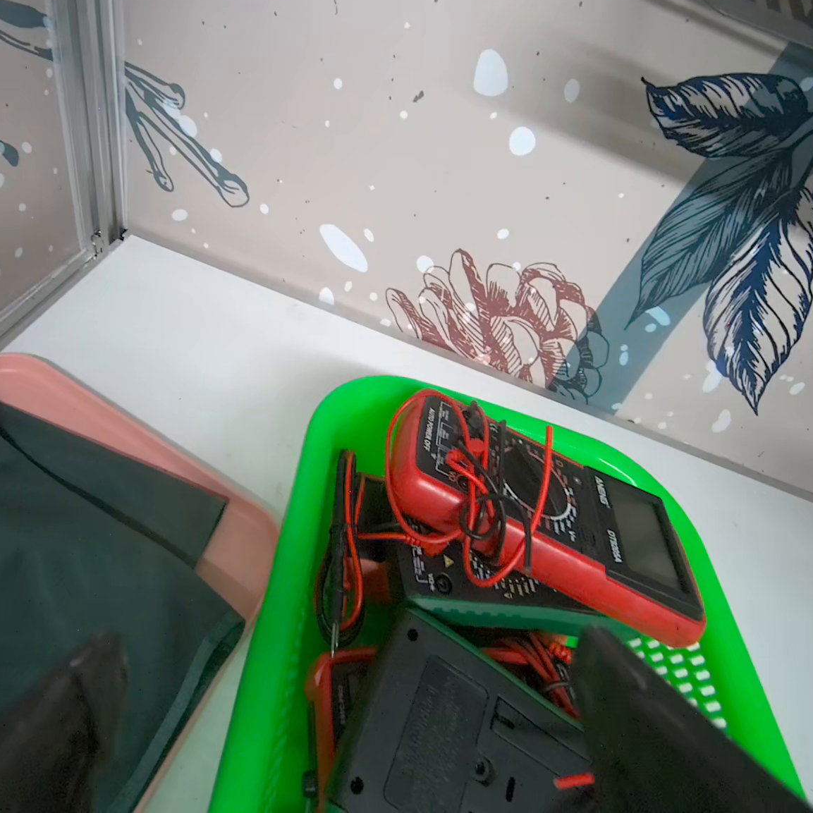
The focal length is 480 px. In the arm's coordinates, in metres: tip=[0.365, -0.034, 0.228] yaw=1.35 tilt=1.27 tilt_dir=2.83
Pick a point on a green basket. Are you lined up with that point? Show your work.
Green basket: at (266, 755)
Where the gripper would land if it went straight down: (260, 761)
Gap right in the picture ≈ 0.004 m
Gap up in the picture ≈ 0.002 m
Picture right, in the arm's axes = (cos(yaw), sin(yaw)) = (cos(1.35), sin(1.35)) = (0.219, 0.976)
Picture up, in the arm's axes = (-sin(yaw), cos(yaw)) = (-0.976, 0.219)
Move = gap right × picture right + gap up × picture up = 0.004 × (0.219, 0.976) + 0.002 × (-0.976, 0.219) = (-0.001, 0.004) m
New position = tip + move = (0.365, -0.034) + (-0.001, 0.004) = (0.364, -0.030) m
Distance to move = √((-0.001)² + 0.004²) = 0.004 m
Lined up (within 0.02 m)? 0.004 < 0.02, so yes
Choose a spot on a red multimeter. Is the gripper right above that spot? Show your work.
Red multimeter: at (609, 555)
Where the gripper would land if it went straight down: (260, 761)
Gap right in the picture ≈ 0.176 m
Gap up in the picture ≈ 0.087 m
Picture right, in the arm's axes = (cos(yaw), sin(yaw)) = (cos(1.35), sin(1.35)) = (0.219, 0.976)
Picture up, in the arm's axes = (-sin(yaw), cos(yaw)) = (-0.976, 0.219)
Move = gap right × picture right + gap up × picture up = 0.176 × (0.219, 0.976) + 0.087 × (-0.976, 0.219) = (-0.046, 0.191) m
New position = tip + move = (0.365, -0.034) + (-0.046, 0.191) = (0.319, 0.157) m
Distance to move = √((-0.046)² + 0.191²) = 0.196 m
Lined up (within 0.02 m)? 0.196 ≥ 0.02, so no
